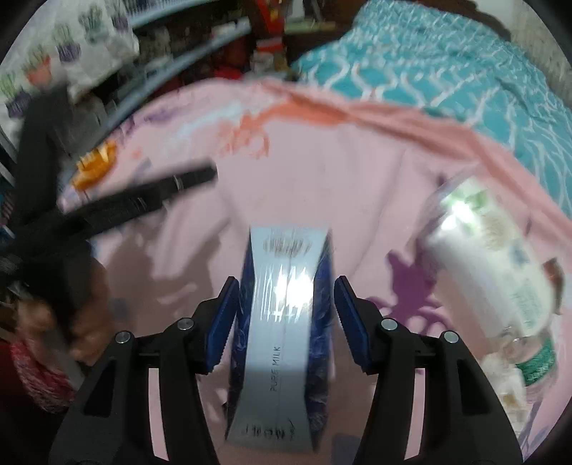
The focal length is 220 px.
1. Which is further into the scene, point (290, 106) or point (196, 232)? Tell me briefly.
Comparing point (196, 232) and point (290, 106), the more distant object is point (290, 106).
2. Is point (304, 365) out past 4 cm from the camera? Reply YES or NO.
YES.
3. Can you tell if point (333, 236) is more than 30 cm away from the camera? Reply YES or NO.
NO.
